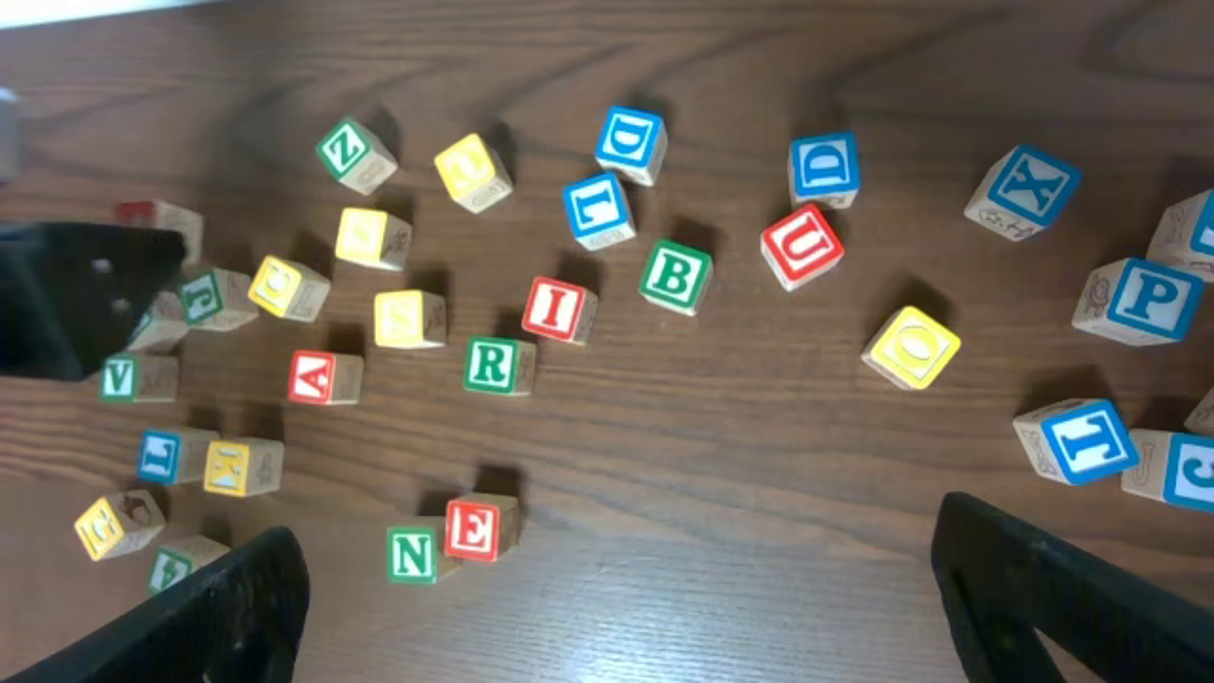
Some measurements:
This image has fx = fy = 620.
### If the yellow block seen at <465, 160> and the cube seen at <913, 350> traded places, would the yellow block seen at <465, 160> then be on the left or right of the cube seen at <913, 350> in the photo?
Right

### When the cube seen at <913, 350> and the yellow block seen at <465, 160> are slid together sideways, which edge of the yellow block seen at <465, 160> makes contact, left or right?
Right

### If y counts upward from the bottom of the image, does max(y of the yellow block seen at <465, 160>, y of the cube seen at <913, 350>) equal the y of the yellow block seen at <465, 160>?
Yes

### After a quarter turn clockwise of the image, which of the cube seen at <913, 350> or the yellow block seen at <465, 160> lies closer to the right edge?
The yellow block

